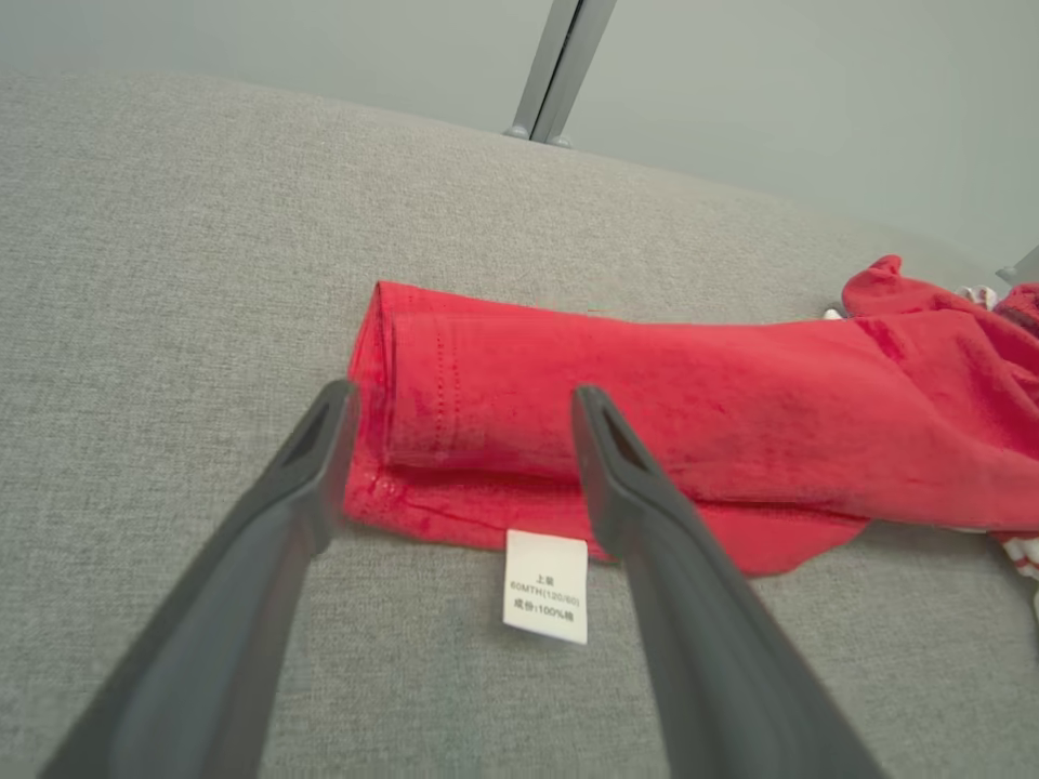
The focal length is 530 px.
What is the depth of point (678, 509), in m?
0.075
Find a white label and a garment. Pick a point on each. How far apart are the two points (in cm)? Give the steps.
White label: at (548, 558), depth: about 16.1 cm
Garment: at (889, 414), depth: about 19.0 cm
Difference in the image plane: about 13.9 cm
Depth difference = 19.0 - 16.1 = 2.9 cm
Total distance = sqrt(difference in the image plane^2 + depth difference^2) = sqrt(13.9^2 + 2.9^2) = 14.2 cm
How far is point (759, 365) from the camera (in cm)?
18.1
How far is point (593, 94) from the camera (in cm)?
71.7
